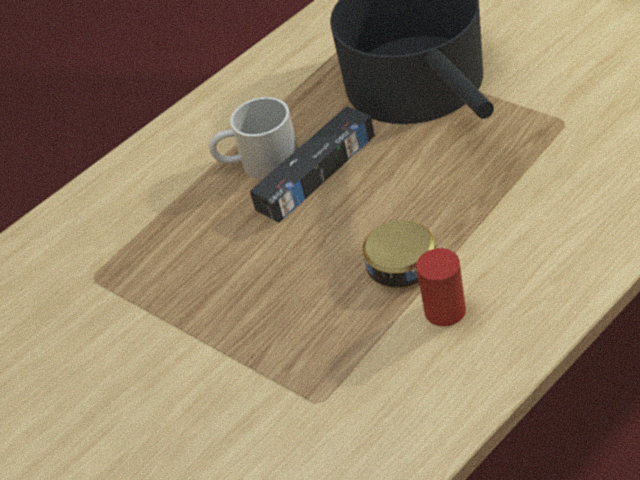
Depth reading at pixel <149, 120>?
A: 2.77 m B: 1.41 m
A: 2.77 m
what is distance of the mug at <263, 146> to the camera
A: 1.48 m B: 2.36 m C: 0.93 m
A: 1.48 m
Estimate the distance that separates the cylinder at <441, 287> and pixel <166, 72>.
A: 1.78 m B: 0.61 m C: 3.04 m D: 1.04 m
A: 1.78 m
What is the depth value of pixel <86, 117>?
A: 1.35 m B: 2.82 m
B: 2.82 m
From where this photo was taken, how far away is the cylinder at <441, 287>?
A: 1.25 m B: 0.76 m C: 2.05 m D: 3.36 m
A: 1.25 m
